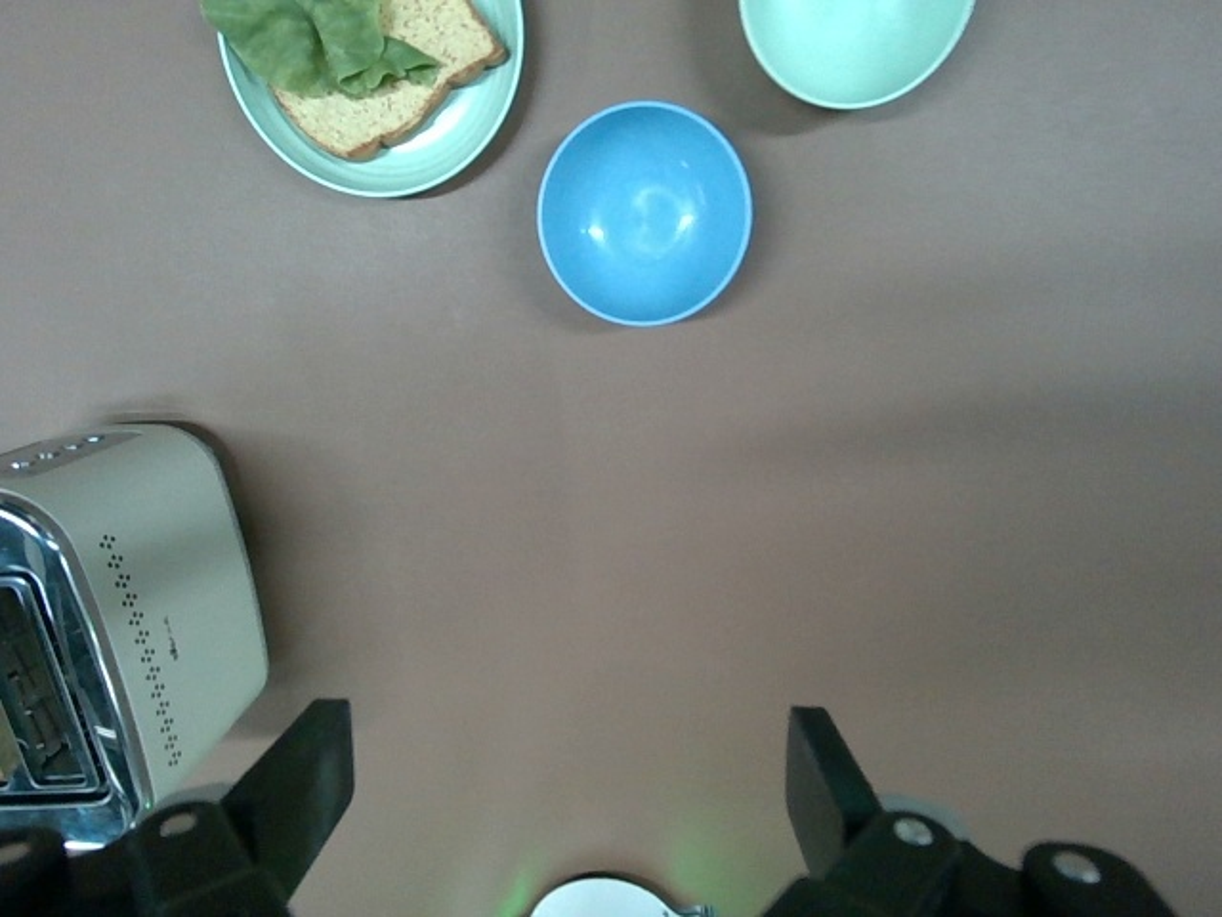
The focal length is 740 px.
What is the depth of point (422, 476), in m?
0.580
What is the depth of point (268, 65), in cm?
46.6
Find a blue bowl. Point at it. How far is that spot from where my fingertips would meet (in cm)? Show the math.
Where the fingertips would meet: pixel (570, 746), depth ≈ 16.4 cm
Blue bowl: pixel (646, 190), depth ≈ 49.7 cm
Forward = object depth - fingertip depth = 49.7 - 16.4 = 33.3 cm
Right of the fingertips ≈ 3.0 cm
Down from the fingertips ≈ -24.8 cm
Straight-line distance = √(forward² + right² + down²) = √(33.3² + 3.0² + (-24.8)²) = 41.6 cm
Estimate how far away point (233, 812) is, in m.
0.114
